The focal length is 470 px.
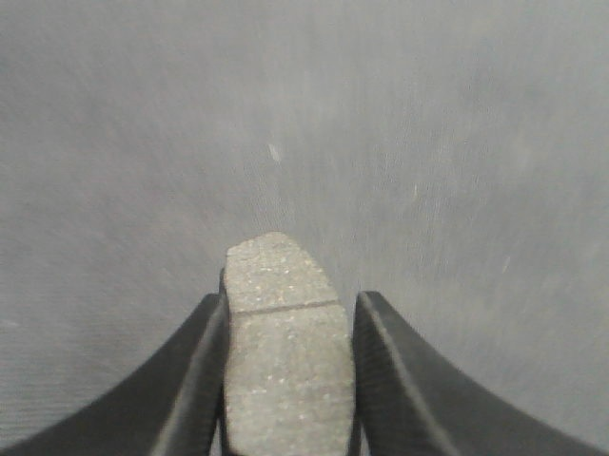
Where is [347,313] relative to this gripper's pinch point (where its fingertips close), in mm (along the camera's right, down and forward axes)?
(27, 24, 121)

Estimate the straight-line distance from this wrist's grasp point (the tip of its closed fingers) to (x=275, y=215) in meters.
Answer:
0.14

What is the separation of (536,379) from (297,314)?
7.37 inches

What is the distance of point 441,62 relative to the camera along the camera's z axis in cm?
32.6

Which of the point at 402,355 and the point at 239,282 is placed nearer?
the point at 402,355

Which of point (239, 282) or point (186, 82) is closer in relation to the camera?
point (239, 282)

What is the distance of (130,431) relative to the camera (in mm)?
63

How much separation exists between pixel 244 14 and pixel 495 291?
0.786ft

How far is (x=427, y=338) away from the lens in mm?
242

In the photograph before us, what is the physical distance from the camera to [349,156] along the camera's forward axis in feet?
0.93

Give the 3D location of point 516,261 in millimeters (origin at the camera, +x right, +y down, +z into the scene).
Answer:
(125, 31, 266)

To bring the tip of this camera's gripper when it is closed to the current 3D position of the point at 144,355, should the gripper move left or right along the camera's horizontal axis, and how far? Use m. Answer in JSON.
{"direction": "left", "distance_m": 0.071}

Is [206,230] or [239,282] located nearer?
[239,282]

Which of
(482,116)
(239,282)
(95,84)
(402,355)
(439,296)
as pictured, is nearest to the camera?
(402,355)

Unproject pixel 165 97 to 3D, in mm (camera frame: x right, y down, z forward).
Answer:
(-79, -67, 288)

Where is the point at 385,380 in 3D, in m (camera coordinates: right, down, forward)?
(0.018, 0.034, 0.092)

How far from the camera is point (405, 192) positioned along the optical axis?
10.94 inches

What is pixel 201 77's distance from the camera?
0.30 m

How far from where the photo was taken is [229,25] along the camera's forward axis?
31.9 centimetres

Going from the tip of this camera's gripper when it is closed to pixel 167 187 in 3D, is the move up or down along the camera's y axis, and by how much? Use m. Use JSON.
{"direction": "up", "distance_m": 0.041}

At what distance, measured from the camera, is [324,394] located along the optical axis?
10.1 centimetres

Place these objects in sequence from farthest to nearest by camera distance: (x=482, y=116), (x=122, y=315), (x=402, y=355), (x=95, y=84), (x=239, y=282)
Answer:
(x=482, y=116)
(x=95, y=84)
(x=122, y=315)
(x=239, y=282)
(x=402, y=355)

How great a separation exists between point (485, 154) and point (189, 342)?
0.839ft

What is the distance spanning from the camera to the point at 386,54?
324 millimetres

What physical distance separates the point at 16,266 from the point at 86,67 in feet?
0.42

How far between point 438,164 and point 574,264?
3.71 inches

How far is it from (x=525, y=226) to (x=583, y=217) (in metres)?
0.04
